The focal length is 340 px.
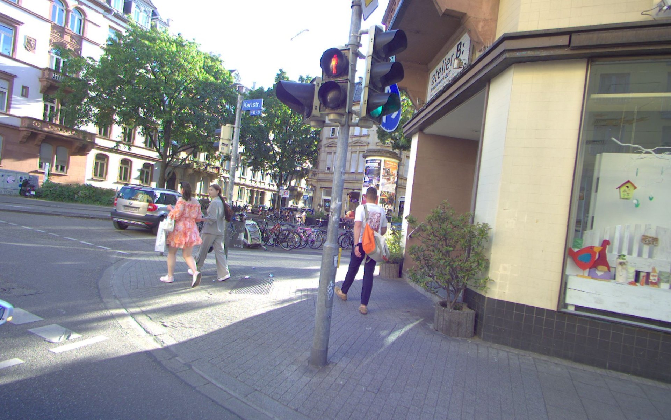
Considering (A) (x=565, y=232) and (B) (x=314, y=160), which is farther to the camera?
(B) (x=314, y=160)

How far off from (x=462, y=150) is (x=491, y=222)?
12.3 ft

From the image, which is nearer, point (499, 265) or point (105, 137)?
point (499, 265)

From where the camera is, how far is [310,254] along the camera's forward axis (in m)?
12.1

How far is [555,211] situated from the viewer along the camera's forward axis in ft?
12.8

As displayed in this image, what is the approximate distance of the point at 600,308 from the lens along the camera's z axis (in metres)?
3.72

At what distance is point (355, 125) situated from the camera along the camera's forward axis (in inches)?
129

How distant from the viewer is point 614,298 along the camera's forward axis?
3.70 m

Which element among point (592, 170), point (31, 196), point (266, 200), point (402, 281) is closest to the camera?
point (592, 170)

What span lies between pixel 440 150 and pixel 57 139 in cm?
3417

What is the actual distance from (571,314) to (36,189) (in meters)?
32.6

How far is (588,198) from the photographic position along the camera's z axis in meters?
5.31

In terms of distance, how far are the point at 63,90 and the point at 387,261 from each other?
1223 inches

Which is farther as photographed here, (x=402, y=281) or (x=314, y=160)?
(x=314, y=160)

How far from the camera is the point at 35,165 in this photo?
28.0 m

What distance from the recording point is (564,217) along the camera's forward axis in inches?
153

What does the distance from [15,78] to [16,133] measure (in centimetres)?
392

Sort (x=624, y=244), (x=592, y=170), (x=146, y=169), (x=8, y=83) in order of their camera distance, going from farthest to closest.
1. (x=146, y=169)
2. (x=8, y=83)
3. (x=592, y=170)
4. (x=624, y=244)

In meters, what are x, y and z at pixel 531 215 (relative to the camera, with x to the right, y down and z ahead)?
(2.26, -0.04, 4.02)

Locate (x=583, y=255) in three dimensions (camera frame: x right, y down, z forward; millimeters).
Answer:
(2796, 391, 3906)

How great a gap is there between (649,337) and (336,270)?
5891 millimetres

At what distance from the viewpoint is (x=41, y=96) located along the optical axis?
2782 cm

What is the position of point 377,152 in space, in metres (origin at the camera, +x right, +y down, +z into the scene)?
(1.67, -2.62, 14.05)
